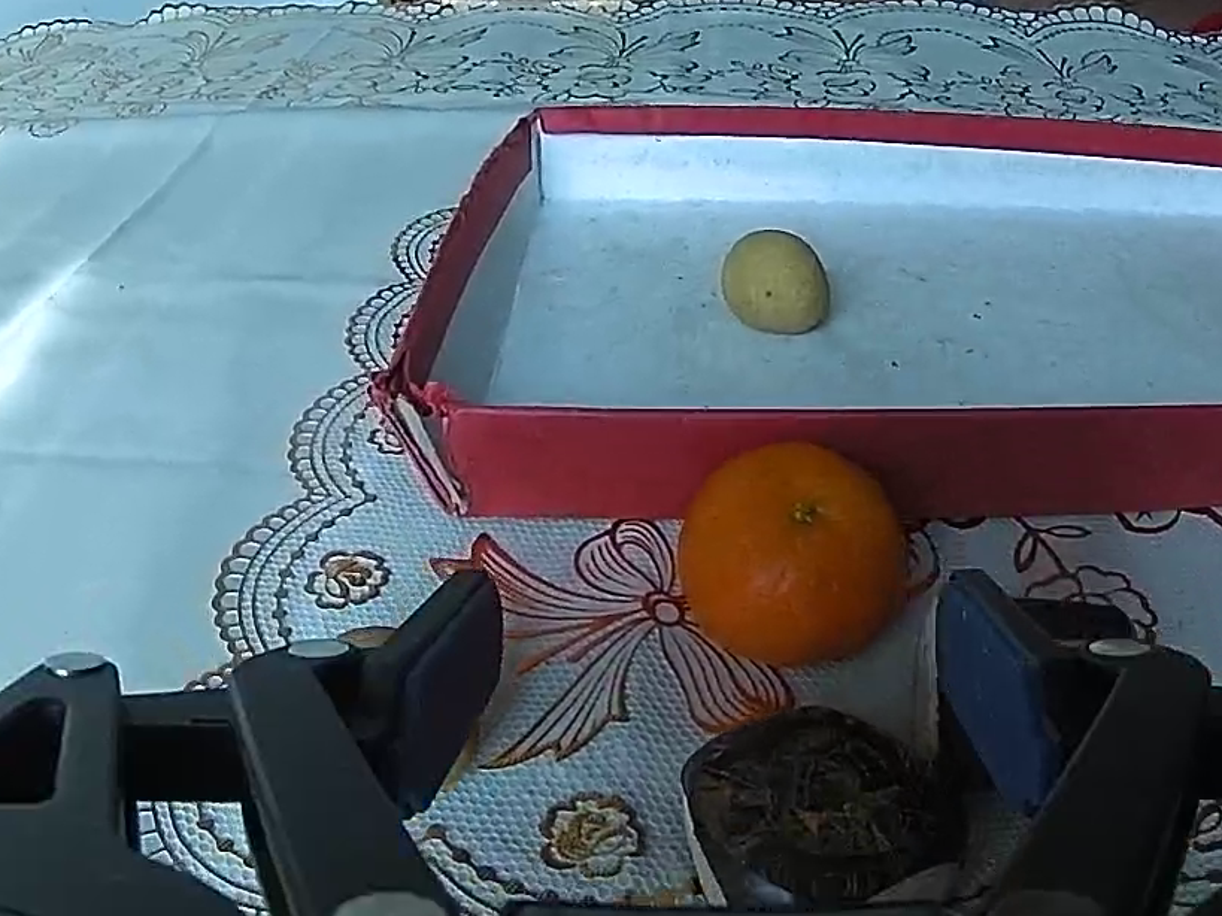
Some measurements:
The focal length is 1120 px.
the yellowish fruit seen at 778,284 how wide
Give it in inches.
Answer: 1.2
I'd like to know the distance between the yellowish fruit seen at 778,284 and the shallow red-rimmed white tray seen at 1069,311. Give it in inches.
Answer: 3.8
